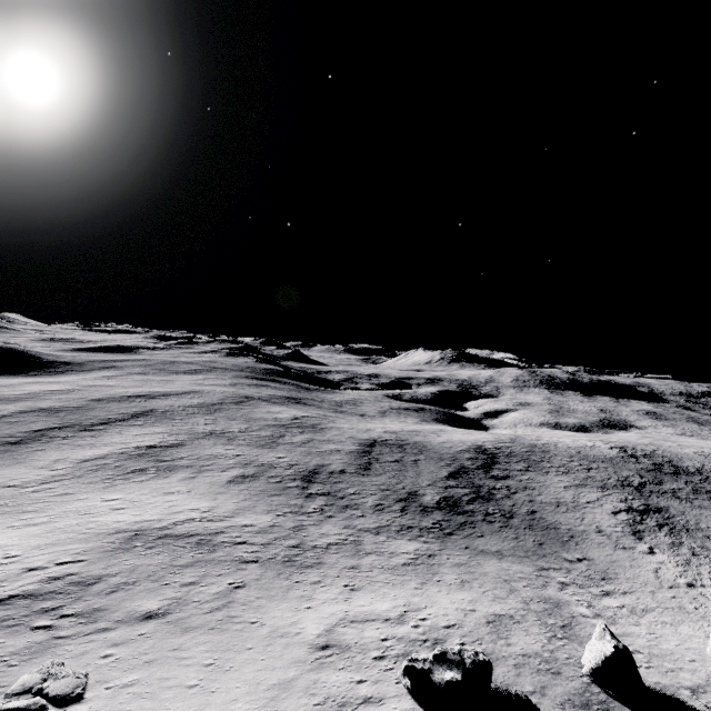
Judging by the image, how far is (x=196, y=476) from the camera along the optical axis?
3891cm

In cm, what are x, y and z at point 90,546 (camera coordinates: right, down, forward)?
(-1640, 1179, 2200)

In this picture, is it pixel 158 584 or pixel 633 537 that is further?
pixel 633 537

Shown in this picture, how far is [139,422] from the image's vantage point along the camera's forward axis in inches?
2392

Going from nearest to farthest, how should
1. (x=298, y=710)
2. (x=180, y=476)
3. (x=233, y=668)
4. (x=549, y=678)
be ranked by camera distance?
(x=298, y=710), (x=233, y=668), (x=549, y=678), (x=180, y=476)

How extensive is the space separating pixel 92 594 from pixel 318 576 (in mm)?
11634

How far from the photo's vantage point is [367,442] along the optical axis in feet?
189

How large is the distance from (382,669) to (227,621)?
7.33 metres

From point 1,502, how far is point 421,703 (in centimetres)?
3802

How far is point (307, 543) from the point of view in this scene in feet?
86.1

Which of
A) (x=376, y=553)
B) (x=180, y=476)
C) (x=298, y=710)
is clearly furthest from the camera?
(x=180, y=476)

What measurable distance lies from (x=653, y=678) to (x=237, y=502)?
2930 centimetres

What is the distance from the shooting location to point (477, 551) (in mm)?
30141

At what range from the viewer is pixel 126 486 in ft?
116

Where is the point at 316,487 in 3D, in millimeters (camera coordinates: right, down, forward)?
(-4299, 14350, 38750)

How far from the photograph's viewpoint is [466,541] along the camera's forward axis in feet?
103

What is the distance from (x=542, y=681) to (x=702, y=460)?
7456cm

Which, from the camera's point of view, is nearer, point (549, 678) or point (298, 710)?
point (298, 710)

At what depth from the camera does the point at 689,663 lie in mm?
18109

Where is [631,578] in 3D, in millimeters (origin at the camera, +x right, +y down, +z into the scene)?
(22387, 18063, 28828)

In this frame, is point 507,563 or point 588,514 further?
point 588,514

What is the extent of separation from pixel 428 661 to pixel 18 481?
44.3 metres

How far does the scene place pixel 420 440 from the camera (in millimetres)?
62438
